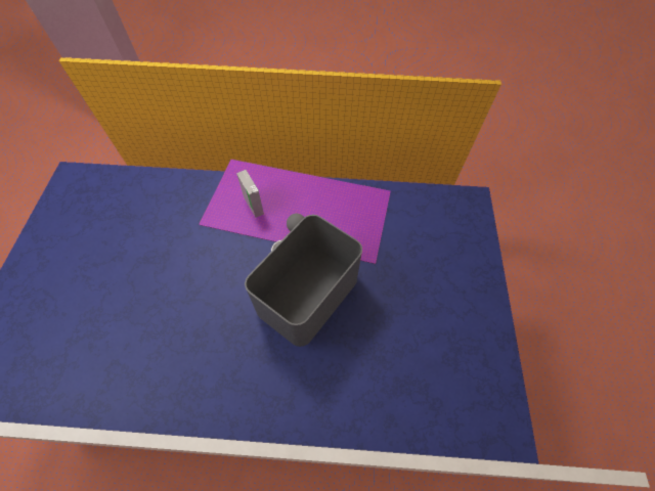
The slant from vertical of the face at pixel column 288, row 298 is 90°.
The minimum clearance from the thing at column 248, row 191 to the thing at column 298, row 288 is 196 mm.
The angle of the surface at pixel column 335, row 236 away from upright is 0°.
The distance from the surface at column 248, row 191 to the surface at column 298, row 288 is 324 mm.
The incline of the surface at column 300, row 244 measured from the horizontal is 90°.
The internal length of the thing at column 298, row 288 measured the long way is 270 mm.
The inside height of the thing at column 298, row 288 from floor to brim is 178 mm.
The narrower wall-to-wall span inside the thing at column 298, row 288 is 179 mm.
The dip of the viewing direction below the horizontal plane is 60°.
